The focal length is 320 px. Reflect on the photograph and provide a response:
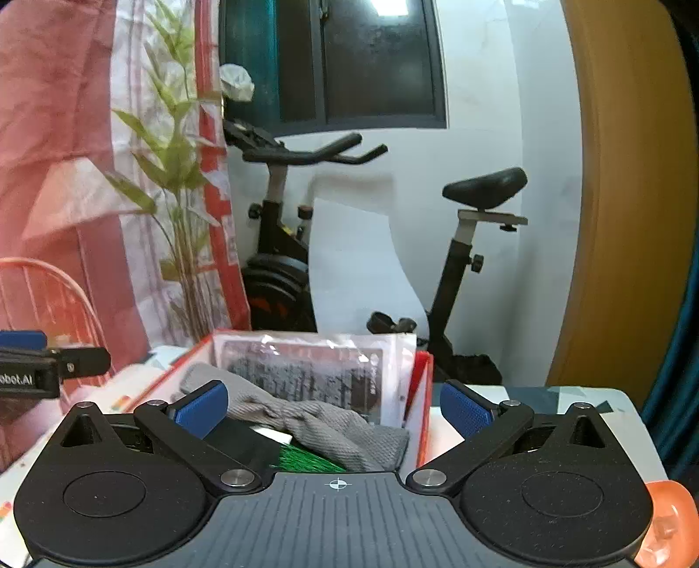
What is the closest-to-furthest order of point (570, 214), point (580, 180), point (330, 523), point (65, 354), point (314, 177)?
point (330, 523) → point (65, 354) → point (580, 180) → point (570, 214) → point (314, 177)

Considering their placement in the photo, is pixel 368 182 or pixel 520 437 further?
pixel 368 182

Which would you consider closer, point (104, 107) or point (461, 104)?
point (104, 107)

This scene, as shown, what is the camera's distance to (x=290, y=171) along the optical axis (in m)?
1.212

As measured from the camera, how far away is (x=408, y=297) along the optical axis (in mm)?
1007

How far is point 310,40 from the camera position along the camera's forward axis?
3.613 ft

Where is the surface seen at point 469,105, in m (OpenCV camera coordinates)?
(0.477, -0.697, 0.917)

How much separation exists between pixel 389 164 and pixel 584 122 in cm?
75.0

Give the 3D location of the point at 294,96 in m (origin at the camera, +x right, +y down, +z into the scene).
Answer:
(-0.171, -0.935, 1.244)

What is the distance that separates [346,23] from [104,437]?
1.583 meters

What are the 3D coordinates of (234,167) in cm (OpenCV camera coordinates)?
(-34.0, -47.9, 103.1)

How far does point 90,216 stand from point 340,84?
112.2cm

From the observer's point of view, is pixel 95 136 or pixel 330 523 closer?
pixel 330 523

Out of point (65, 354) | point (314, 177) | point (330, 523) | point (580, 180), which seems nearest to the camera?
point (330, 523)

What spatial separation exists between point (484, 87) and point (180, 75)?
3.176ft

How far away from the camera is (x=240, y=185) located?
1.026 m

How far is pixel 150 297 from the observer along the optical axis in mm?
662

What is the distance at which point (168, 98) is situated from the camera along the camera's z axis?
592 mm

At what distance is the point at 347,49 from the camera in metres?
1.074

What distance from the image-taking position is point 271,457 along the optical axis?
0.305m

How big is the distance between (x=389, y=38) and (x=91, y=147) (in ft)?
3.954

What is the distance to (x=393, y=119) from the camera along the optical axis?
43.96 inches

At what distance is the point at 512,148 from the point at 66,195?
126.9 cm
